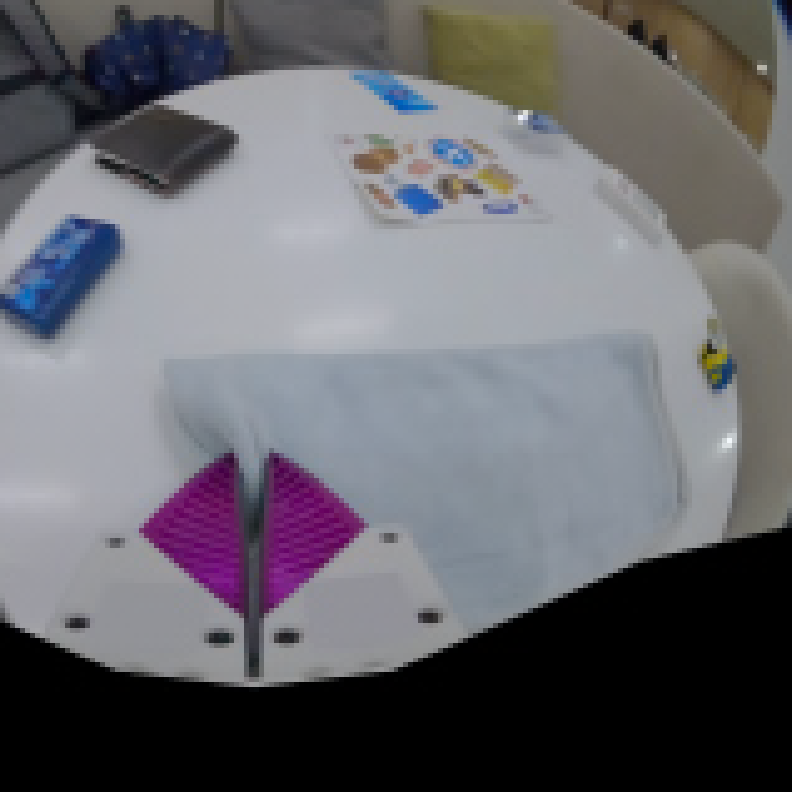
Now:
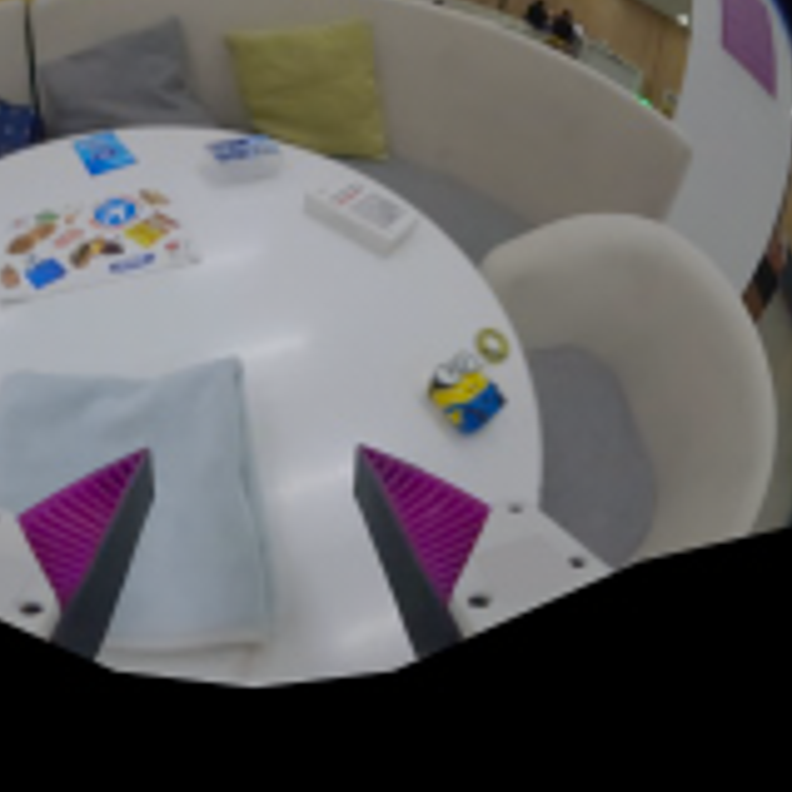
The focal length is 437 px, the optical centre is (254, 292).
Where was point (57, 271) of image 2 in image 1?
[430, 201]
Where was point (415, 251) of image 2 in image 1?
[666, 246]
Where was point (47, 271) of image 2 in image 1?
[418, 198]
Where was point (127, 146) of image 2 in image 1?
[416, 91]
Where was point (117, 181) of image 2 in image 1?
[432, 123]
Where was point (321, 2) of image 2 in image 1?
out of view
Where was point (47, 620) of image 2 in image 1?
on the gripper
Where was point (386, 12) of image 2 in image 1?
[566, 19]
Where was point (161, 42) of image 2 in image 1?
out of view
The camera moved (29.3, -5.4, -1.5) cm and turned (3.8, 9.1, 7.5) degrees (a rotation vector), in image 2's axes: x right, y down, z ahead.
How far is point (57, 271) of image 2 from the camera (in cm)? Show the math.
Match in image 1: (430, 201)
Lens distortion: too large to triangulate
Estimated depth ~ 41.8 cm
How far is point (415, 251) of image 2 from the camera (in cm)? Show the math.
Match in image 1: (666, 246)
Lens distortion: too large to triangulate
Estimated depth ~ 47.8 cm
